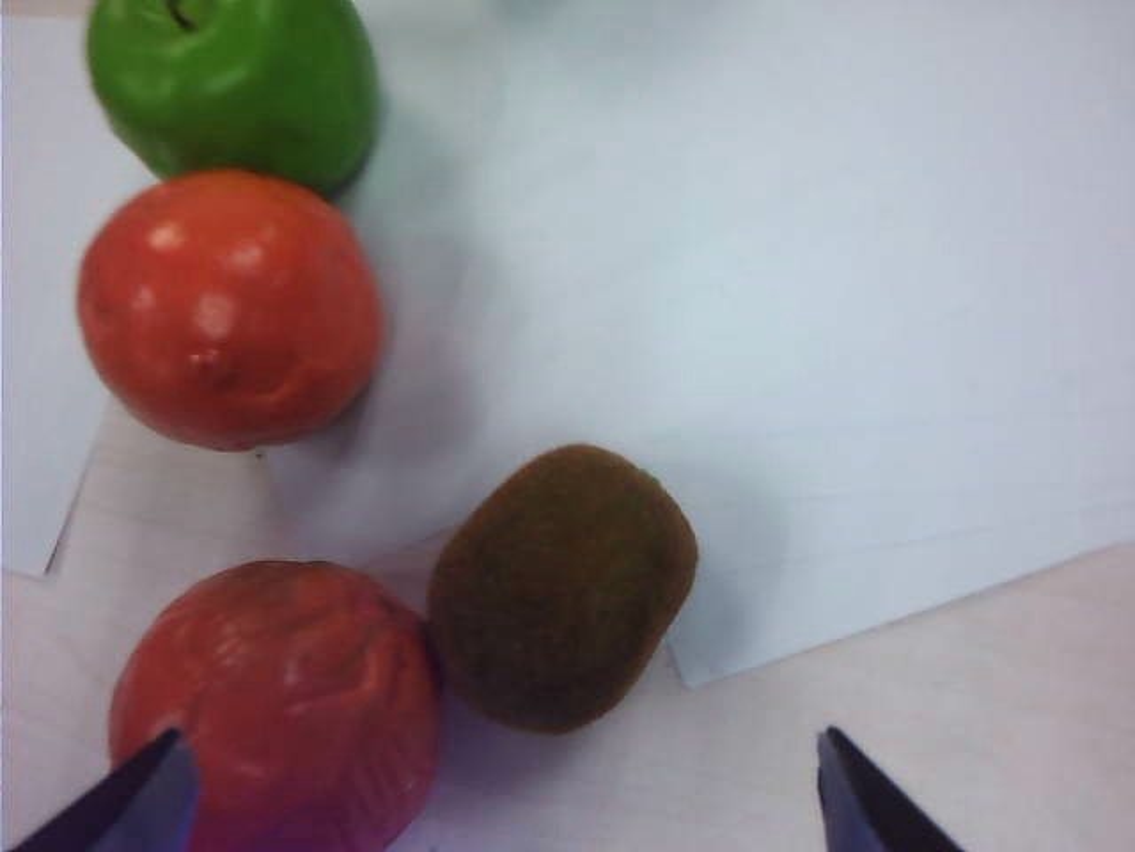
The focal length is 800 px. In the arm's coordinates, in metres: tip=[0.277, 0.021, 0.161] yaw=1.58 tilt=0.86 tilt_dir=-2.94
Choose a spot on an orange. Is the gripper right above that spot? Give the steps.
Orange: pixel (275, 700)
Where the gripper would land: (652, 696)
Error right in the picture ≈ -0.069 m
Error up in the picture ≈ 0.000 m
Picture right, in the arm's axes = (cos(yaw), sin(yaw)) = (cos(1.58), sin(1.58)) = (-0.009, 1.000)
Picture up, in the arm's axes = (-sin(yaw), cos(yaw)) = (-1.000, -0.009)
Move = error right * picture right + error up * picture up = -0.069 * (-0.009, 1.000) + 0.000 * (-1.000, -0.009) = (0.001, -0.069) m
New position = tip + move = (0.277, 0.021) + (0.001, -0.069) = (0.278, -0.048) m
Distance to move = sqrt(0.001^2 + (-0.069)^2) = 0.069 m
Lined up (within 0.02 m)? 0.069 >= 0.02, so no
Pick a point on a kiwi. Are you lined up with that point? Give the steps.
Kiwi: pixel (563, 586)
Where the gripper would land: (652, 696)
Error right in the picture ≈ -0.013 m
Error up in the picture ≈ 0.025 m
Picture right, in the arm's axes = (cos(yaw), sin(yaw)) = (cos(1.58), sin(1.58)) = (-0.009, 1.000)
Picture up, in the arm's axes = (-sin(yaw), cos(yaw)) = (-1.000, -0.009)
Move = error right * picture right + error up * picture up = -0.013 * (-0.009, 1.000) + 0.025 * (-1.000, -0.009) = (-0.025, -0.013) m
New position = tip + move = (0.277, 0.021) + (-0.025, -0.013) = (0.252, 0.008) m
Distance to move = sqrt((-0.025)^2 + (-0.013)^2) = 0.028 m
Lined up (within 0.02 m)? 0.028 >= 0.02, so no
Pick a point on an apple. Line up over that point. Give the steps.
Apple: pixel (240, 80)
Where the gripper would land: (652, 696)
Error right in the picture ≈ -0.100 m
Error up in the picture ≈ 0.155 m
Picture right, in the arm's axes = (cos(yaw), sin(yaw)) = (cos(1.58), sin(1.58)) = (-0.009, 1.000)
Picture up, in the arm's axes = (-sin(yaw), cos(yaw)) = (-1.000, -0.009)
Move = error right * picture right + error up * picture up = -0.100 * (-0.009, 1.000) + 0.155 * (-1.000, -0.009) = (-0.154, -0.101) m
New position = tip + move = (0.277, 0.021) + (-0.154, -0.101) = (0.123, -0.080) m
Distance to move = sqrt((-0.154)^2 + (-0.101)^2) = 0.184 m
Already lined up (within 0.02 m)? 0.184 >= 0.02, so no
